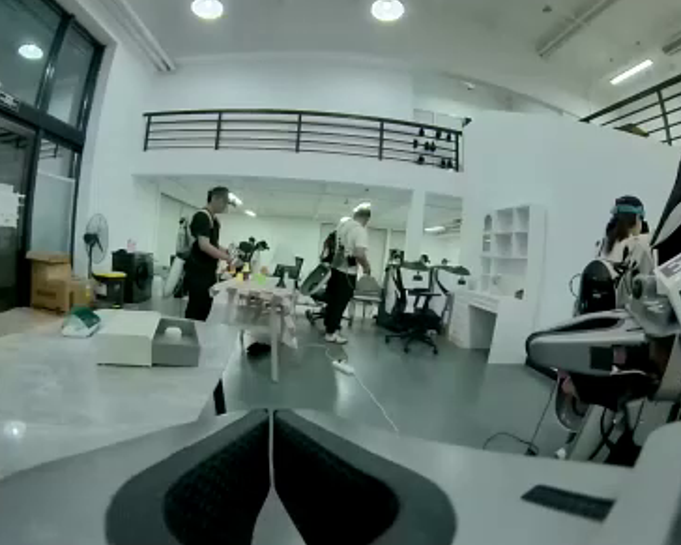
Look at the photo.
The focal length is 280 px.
**Who's closer to the camera, point (229, 287) or point (405, 49)?**
Point (229, 287)

**Along the viewing direction, how far away is point (474, 109), in meters?**
6.06 m

**At what distance from the camera does point (440, 96) appear, in meters?**
5.92 m

**What's the camera's distance to point (399, 199), in meters?**
5.47 m

